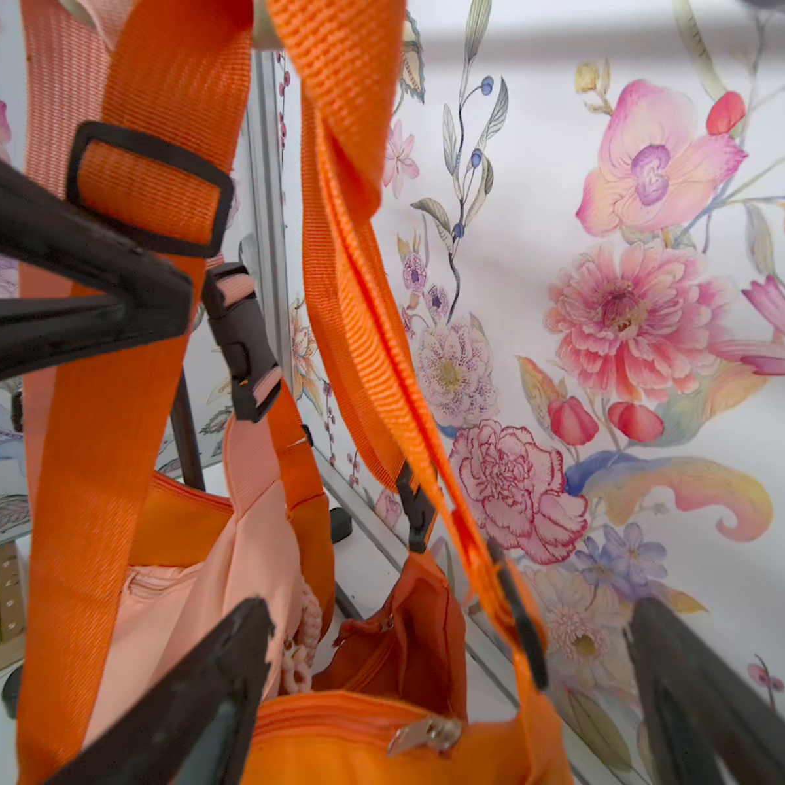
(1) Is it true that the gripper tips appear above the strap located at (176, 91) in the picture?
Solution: no
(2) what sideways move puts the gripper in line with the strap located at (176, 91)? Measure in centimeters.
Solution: 8.1 left
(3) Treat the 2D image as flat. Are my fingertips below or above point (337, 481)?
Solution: below
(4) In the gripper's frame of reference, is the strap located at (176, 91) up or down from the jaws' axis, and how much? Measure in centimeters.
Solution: 10.0 up
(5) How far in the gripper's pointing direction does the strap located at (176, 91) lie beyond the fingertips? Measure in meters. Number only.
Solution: 0.088
